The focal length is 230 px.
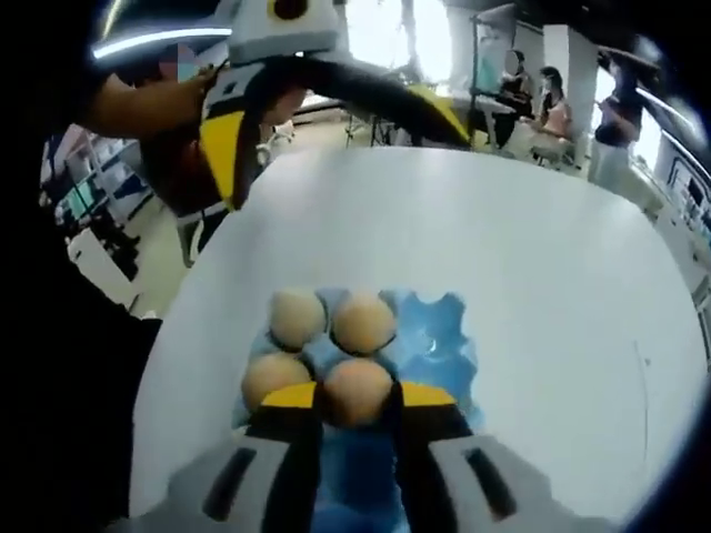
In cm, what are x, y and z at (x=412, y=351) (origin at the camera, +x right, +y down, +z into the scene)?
(3.3, 4.7, 13.3)

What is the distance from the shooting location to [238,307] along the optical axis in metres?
0.200

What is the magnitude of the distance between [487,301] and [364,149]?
1.308 ft

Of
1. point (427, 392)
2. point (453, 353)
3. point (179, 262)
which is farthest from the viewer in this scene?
point (179, 262)

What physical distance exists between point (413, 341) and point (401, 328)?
12 millimetres

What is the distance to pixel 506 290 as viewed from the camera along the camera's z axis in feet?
0.615

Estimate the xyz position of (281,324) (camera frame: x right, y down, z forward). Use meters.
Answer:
(-0.048, 0.032, 0.139)

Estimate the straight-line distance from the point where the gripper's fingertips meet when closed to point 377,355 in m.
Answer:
0.008

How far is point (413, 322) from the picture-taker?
0.503 feet

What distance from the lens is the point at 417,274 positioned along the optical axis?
209mm

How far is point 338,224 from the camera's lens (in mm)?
268

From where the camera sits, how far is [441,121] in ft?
0.324

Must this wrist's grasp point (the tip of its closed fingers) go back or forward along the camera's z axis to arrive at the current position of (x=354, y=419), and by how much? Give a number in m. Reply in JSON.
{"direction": "back", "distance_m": 0.029}

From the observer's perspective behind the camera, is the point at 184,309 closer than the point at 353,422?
No

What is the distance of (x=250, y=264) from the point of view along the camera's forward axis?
237 mm

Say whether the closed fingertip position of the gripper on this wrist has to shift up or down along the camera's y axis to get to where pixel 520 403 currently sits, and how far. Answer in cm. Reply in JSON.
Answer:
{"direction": "down", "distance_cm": 4.0}

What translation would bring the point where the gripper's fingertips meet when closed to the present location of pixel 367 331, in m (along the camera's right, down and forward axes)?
(-0.006, -0.022, 0.002)

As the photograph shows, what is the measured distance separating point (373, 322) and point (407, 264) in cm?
10.1

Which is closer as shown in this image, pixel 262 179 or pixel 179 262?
pixel 262 179

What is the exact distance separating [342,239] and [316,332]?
0.132 metres

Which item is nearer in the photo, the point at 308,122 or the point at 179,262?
the point at 179,262

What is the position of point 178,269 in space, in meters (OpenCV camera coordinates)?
(-1.394, -0.035, 1.415)

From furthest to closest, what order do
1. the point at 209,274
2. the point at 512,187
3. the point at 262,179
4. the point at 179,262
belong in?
1. the point at 179,262
2. the point at 262,179
3. the point at 512,187
4. the point at 209,274

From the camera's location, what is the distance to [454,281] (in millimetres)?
200

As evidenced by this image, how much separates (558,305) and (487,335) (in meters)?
0.098

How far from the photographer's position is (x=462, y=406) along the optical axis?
4.33 inches

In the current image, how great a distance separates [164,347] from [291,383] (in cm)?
18.0
